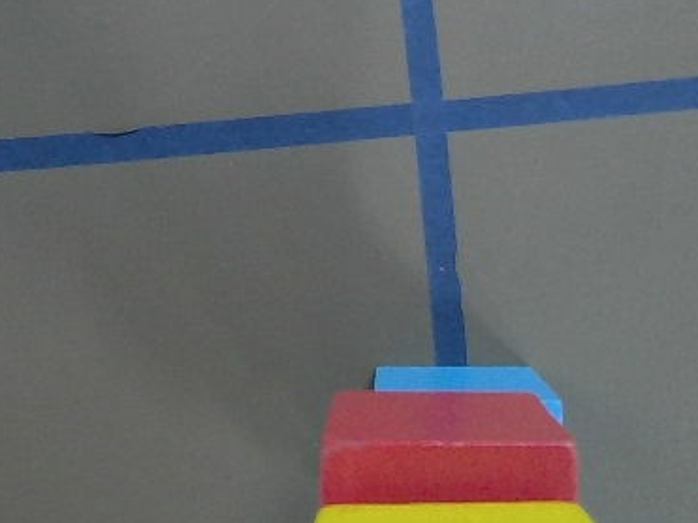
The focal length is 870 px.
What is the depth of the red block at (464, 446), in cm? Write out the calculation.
Real size ≈ 4.9 cm
Edges: (321, 448), (573, 445)
Apparent size = √((573 - 321)² + (448 - 445)²) = 252 px
Depth = focal length · real size / apparent size = 870 · 4.9 / 252 = 16.9 cm
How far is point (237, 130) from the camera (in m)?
0.268
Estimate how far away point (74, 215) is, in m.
0.266
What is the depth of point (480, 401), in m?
0.202
